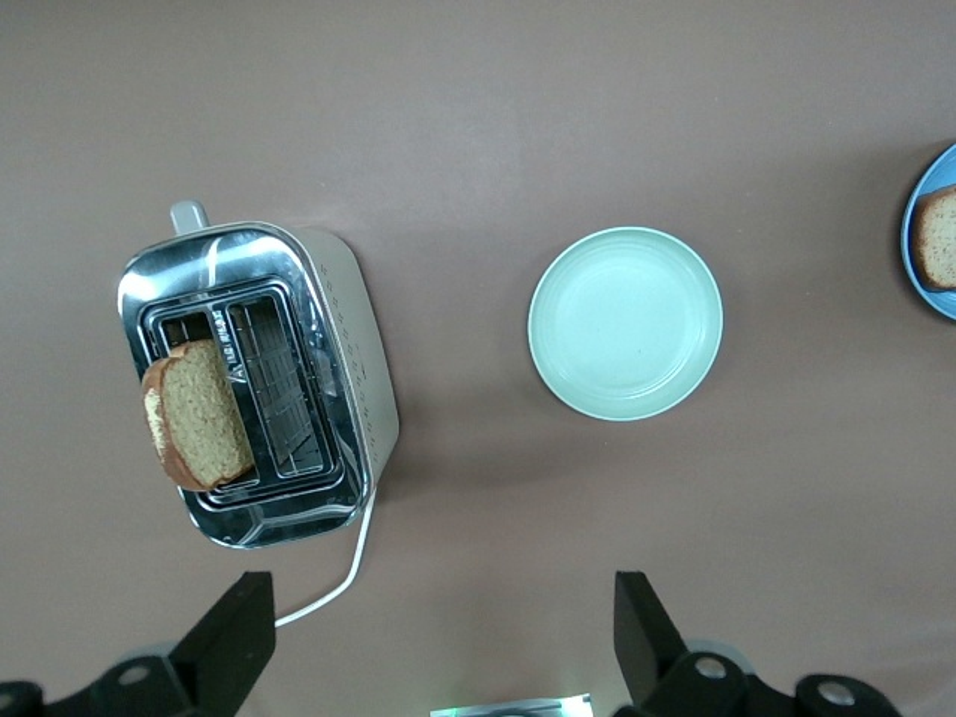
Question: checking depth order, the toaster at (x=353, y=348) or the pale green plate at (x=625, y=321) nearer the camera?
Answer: The toaster

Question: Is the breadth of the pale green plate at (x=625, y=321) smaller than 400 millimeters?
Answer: Yes

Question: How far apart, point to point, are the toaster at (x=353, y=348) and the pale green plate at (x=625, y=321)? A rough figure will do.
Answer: 29 centimeters

